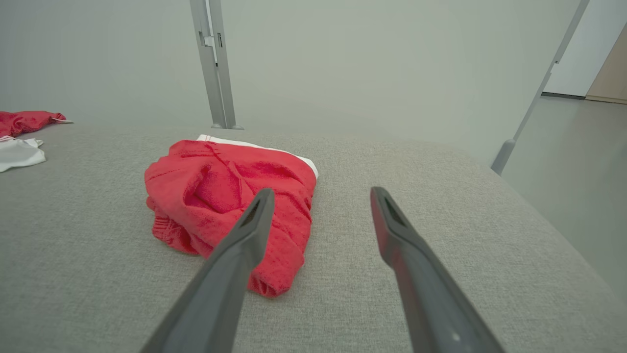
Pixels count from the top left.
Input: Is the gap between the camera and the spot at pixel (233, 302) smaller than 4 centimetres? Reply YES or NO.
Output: NO
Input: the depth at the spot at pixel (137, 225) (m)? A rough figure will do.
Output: 0.24 metres
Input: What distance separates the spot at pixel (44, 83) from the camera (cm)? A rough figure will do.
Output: 72 centimetres
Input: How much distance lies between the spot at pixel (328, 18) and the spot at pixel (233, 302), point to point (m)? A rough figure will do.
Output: 0.72 metres
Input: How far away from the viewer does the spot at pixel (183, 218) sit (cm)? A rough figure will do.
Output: 18 centimetres
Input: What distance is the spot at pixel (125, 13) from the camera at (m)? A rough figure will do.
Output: 0.62 metres
